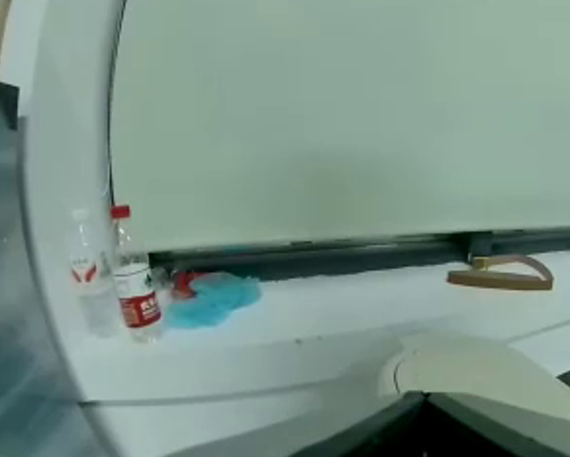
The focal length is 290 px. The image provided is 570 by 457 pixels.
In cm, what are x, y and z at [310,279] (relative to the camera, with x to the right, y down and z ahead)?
(6.0, 12.9, 76.1)

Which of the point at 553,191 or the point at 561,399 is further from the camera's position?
the point at 553,191

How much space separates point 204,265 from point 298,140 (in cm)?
38.4

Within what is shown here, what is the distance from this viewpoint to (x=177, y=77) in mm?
632

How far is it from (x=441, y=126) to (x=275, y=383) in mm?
656

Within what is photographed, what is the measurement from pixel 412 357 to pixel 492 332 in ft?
0.970

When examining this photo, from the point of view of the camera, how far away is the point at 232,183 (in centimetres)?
66.1

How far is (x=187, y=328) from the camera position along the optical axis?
0.569 meters

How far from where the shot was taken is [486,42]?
56.5 cm

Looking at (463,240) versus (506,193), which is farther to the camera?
(463,240)

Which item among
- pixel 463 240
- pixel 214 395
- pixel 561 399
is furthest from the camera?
pixel 463 240

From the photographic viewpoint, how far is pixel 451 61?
585 mm

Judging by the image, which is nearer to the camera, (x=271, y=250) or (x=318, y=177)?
(x=318, y=177)

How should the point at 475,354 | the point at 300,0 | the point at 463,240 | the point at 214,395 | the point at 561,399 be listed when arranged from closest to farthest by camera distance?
the point at 561,399, the point at 475,354, the point at 214,395, the point at 300,0, the point at 463,240

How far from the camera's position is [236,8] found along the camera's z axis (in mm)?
601

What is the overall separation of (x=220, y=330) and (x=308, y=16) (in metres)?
0.651

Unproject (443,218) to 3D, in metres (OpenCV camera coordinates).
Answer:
(0.382, -0.030, 0.656)

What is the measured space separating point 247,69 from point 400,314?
58.6cm

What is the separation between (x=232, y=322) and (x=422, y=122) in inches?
23.23

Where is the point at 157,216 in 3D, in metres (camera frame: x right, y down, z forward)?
(-0.274, -0.026, 0.678)

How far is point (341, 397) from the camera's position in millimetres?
511

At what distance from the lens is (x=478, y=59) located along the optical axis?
0.577 meters

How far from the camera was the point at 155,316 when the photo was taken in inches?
21.03
